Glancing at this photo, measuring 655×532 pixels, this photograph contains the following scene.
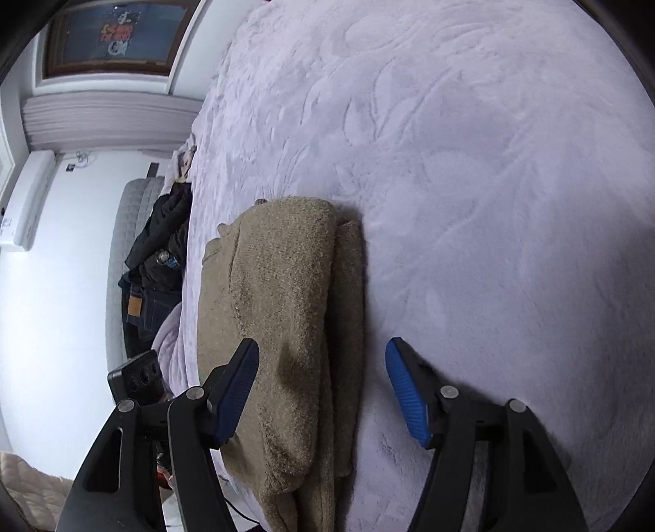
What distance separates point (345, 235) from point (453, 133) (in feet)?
0.234

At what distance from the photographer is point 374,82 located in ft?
0.343

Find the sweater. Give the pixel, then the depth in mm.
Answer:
(287,307), 129 mm

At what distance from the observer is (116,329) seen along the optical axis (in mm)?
1180

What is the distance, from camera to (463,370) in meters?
0.075

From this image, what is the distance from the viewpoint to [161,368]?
0.940m

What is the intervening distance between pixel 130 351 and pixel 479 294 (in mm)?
1377

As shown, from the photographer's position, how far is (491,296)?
0.222 feet

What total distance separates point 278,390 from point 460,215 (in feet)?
0.400

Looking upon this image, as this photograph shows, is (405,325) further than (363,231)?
No

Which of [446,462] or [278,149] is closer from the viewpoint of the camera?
[446,462]

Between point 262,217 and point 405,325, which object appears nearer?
point 405,325

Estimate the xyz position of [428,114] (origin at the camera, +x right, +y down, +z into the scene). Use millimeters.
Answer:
(45, -69, 82)

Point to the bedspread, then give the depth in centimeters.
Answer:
(491,205), 6.6 centimeters

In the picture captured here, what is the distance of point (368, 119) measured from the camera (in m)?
0.113

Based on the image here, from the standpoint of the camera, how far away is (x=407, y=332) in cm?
9.9

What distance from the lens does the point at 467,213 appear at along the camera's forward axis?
0.075 m

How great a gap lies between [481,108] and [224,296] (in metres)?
0.212

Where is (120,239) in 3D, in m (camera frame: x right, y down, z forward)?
(-1.427, -0.284, 1.361)
